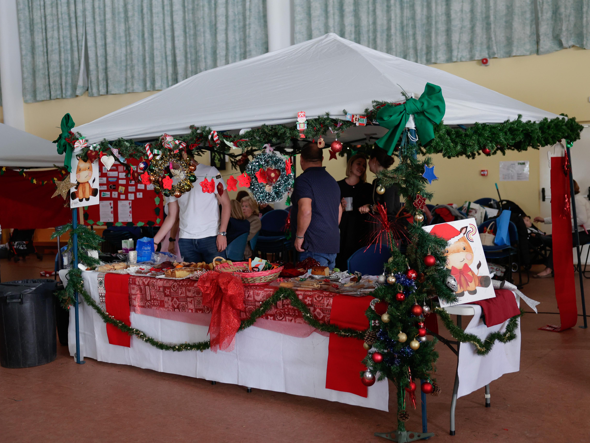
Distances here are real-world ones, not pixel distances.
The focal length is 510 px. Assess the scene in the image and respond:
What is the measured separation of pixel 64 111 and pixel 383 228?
30.8 feet

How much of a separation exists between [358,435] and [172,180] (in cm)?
218

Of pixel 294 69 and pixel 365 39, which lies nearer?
pixel 294 69

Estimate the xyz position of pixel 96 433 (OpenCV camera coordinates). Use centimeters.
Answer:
(-110, 118, 281)

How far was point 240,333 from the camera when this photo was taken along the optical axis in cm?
325

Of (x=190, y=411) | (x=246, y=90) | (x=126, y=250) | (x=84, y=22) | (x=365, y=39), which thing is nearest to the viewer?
(x=190, y=411)

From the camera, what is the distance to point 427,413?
2.91 meters

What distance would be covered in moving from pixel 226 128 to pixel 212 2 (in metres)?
6.86

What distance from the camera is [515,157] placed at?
789 cm

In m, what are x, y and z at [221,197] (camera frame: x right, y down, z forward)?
(-0.59, -0.19, 4.08)

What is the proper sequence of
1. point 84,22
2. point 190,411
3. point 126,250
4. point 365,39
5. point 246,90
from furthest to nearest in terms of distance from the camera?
point 84,22
point 365,39
point 126,250
point 246,90
point 190,411

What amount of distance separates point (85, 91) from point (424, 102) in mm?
9241

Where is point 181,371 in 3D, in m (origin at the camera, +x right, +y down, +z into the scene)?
(-0.80, 1.05, 3.54)

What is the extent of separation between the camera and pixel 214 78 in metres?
4.09

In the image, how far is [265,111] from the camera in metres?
3.19

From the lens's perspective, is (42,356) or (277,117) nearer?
(277,117)

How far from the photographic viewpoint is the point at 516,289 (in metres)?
3.04

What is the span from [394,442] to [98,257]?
2777 millimetres

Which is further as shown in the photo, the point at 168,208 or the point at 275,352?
the point at 168,208

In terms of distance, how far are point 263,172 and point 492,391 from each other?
2071 millimetres

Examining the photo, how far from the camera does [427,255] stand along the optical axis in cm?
256

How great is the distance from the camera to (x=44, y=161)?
20.7 feet

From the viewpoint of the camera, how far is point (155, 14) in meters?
9.52
